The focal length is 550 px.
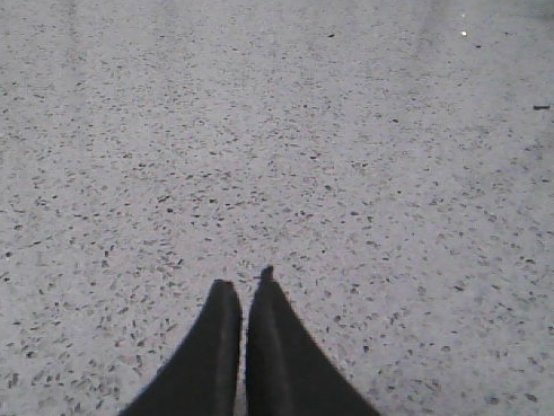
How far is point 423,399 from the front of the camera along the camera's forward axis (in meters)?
0.161

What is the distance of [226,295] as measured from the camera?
105 millimetres

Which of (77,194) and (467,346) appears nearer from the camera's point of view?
(467,346)

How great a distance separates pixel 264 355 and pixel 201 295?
0.098 m

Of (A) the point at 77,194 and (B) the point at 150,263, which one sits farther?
(A) the point at 77,194

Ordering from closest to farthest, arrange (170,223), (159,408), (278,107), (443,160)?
1. (159,408)
2. (170,223)
3. (443,160)
4. (278,107)

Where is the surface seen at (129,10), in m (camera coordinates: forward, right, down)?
(0.381, -0.105, -0.140)

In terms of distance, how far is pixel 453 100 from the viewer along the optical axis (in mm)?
309

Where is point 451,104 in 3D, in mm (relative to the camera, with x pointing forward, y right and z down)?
(307, 95, -57)

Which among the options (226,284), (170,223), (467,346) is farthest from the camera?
(170,223)

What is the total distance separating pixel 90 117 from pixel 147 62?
0.071 meters

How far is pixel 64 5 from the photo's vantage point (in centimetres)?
37.9

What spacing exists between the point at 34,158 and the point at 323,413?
0.199 m

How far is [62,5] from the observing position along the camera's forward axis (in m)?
0.379

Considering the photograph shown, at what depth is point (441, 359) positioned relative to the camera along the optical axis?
0.173m

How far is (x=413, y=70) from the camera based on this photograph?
0.338 m

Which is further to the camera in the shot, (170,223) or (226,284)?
(170,223)

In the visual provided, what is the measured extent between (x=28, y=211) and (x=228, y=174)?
0.262ft

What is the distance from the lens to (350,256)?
0.667 ft

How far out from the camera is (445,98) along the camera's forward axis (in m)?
0.311

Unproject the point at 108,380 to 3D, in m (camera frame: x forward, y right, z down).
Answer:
(0.155, -0.046, 0.047)

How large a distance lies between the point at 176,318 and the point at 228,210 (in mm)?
56

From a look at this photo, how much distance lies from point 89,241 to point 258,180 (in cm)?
7.4
